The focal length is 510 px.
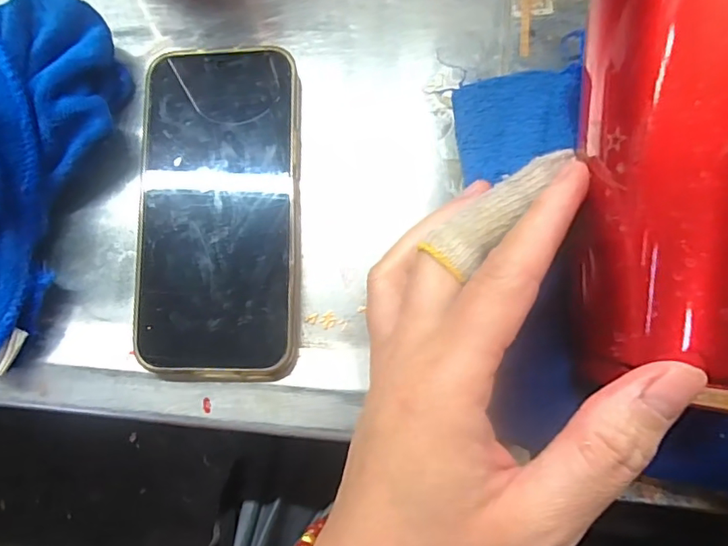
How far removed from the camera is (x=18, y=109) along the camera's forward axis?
22.0cm

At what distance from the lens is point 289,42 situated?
0.860 feet

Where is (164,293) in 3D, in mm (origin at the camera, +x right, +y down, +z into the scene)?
(-96, 10, 237)

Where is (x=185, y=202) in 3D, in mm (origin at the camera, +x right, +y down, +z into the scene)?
(-87, -34, 243)

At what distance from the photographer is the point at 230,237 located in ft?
0.79

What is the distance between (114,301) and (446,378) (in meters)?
0.18

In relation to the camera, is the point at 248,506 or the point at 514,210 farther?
the point at 248,506

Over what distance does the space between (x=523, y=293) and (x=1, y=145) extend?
226mm

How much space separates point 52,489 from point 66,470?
48 mm

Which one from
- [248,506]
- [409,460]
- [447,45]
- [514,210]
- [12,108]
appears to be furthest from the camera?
[248,506]

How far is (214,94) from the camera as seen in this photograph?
0.825ft

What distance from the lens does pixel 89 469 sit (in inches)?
35.20

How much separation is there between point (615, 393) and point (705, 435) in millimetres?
77

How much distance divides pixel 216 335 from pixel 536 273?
14.4 centimetres

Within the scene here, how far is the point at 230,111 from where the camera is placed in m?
0.25

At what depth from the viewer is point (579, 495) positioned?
0.470ft

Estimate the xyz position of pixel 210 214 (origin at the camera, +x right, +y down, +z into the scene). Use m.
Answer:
(-0.074, -0.027, 0.243)

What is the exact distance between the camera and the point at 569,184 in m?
0.17

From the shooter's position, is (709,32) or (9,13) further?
(9,13)

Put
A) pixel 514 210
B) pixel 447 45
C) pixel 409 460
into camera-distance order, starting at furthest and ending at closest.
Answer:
pixel 447 45 → pixel 514 210 → pixel 409 460

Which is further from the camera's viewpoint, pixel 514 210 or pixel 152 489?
pixel 152 489

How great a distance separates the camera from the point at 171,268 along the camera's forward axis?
0.784 feet

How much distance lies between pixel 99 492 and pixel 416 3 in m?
0.98
